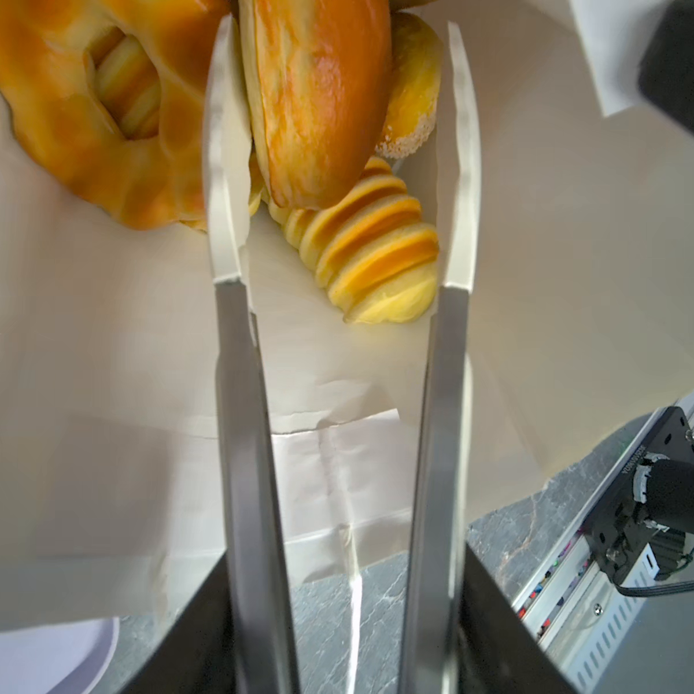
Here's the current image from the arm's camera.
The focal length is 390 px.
**On screen, is the smooth loaf at pixel 313,102 positioned down or up compared with the ridged loaf at pixel 369,258?**
up

**Is the smooth loaf at pixel 313,102 a place that the ridged loaf at pixel 369,258 reaches by moving closer to the camera or farther from the camera?**
closer

**If we want the gripper farther from the ridged loaf at pixel 369,258, do we nudge it right or left?**
left

